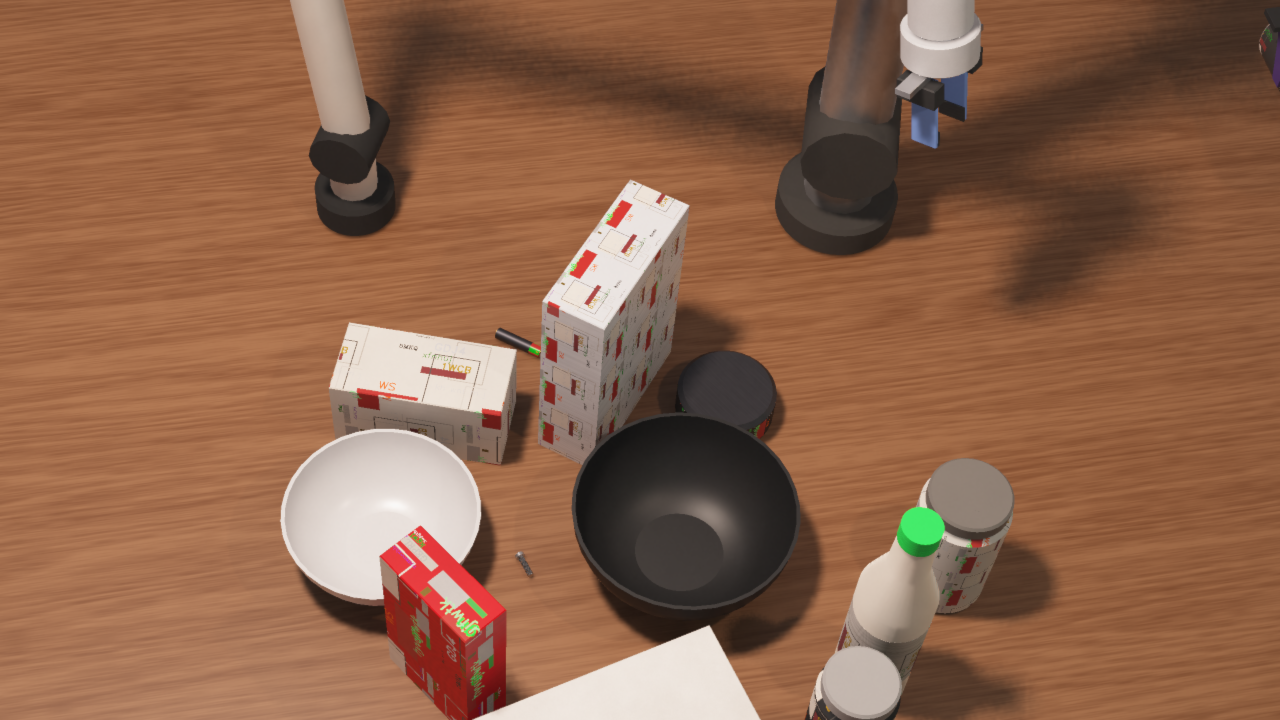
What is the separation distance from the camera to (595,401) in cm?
145.2

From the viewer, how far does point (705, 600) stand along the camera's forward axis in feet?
4.785

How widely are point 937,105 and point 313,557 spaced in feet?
1.969

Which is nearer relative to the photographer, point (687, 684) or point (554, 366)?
point (687, 684)

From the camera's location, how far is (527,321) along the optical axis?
162.1 centimetres

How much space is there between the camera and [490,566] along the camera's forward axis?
1473 millimetres

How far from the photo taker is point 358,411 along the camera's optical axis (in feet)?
4.907

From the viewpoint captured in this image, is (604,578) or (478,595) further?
(604,578)

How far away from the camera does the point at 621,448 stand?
1.485 m

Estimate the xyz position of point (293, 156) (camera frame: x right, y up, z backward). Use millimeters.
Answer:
(-327, 192, -1717)

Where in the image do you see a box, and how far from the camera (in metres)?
(444, 628), 1.271 metres

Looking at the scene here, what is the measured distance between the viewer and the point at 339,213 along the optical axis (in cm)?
163.9

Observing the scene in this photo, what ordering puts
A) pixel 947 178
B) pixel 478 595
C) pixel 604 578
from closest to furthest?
pixel 478 595 < pixel 604 578 < pixel 947 178

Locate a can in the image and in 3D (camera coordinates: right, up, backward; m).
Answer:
(728,390), at (0.075, -0.026, -1.547)

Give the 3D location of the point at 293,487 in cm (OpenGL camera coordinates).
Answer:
(-27.5, -10.1, -144.4)

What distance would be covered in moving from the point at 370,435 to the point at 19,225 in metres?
0.425

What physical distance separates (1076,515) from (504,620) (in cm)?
53.2

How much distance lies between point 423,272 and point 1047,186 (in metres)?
0.605

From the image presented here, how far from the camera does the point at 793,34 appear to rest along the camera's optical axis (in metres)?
1.856
